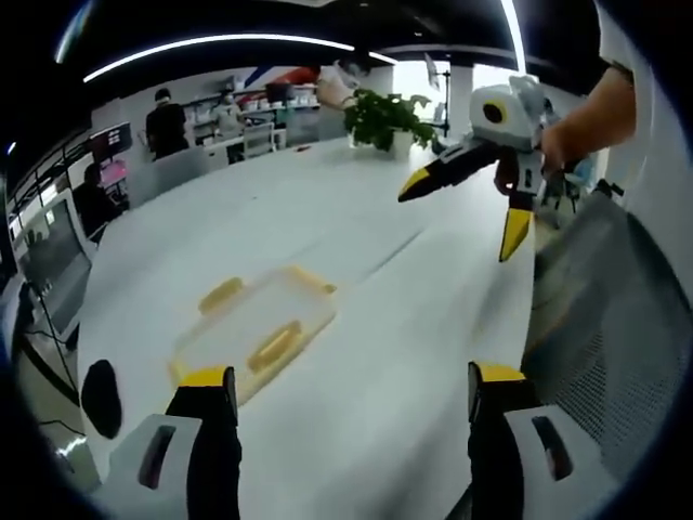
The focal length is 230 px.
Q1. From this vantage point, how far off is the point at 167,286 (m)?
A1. 0.267 metres.

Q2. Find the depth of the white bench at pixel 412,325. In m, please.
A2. 0.224 metres.

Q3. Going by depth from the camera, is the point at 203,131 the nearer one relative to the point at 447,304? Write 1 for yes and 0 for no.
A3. 0

